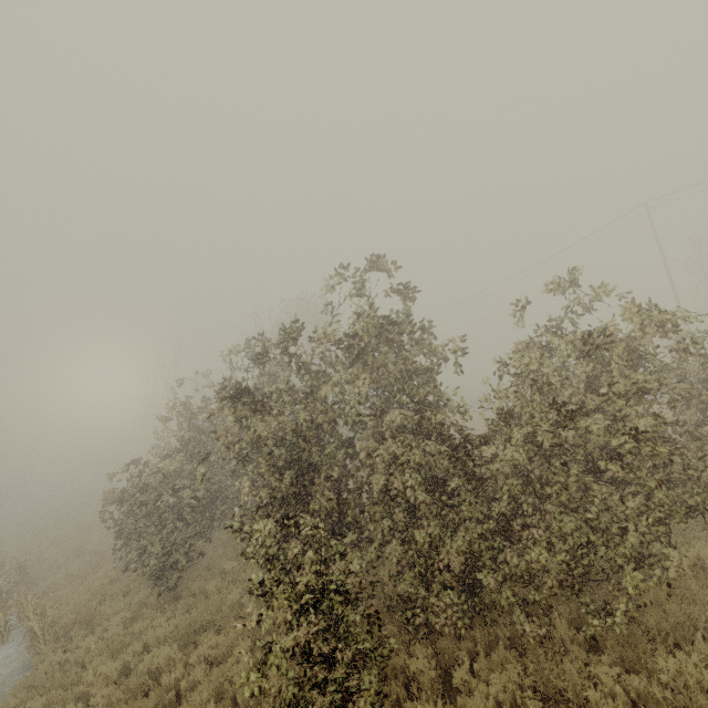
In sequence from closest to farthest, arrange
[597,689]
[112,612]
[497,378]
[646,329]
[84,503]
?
[597,689] → [646,329] → [112,612] → [84,503] → [497,378]

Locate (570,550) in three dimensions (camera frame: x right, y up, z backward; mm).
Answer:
(3460, -3142, -5664)

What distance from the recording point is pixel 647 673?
196 inches

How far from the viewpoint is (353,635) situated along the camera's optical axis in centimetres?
488

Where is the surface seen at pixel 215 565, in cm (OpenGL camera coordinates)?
(-438, -668, -1116)

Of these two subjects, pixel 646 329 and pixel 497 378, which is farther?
pixel 497 378

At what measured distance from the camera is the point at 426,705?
5.10 metres

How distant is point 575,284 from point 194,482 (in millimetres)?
12122

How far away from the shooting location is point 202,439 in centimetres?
1360

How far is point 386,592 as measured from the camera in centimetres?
789

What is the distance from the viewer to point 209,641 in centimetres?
812

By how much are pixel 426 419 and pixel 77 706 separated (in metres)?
8.93

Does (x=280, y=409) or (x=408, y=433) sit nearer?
(x=408, y=433)

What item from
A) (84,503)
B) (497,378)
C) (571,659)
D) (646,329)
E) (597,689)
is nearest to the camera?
(597,689)

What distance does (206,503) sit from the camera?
11.8 m

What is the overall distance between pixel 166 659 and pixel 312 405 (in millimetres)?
6297

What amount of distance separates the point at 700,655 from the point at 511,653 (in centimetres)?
242

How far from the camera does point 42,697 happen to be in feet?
24.1

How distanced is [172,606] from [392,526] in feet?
24.9

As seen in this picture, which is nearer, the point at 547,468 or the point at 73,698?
the point at 547,468

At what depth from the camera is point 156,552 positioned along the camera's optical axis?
1102cm
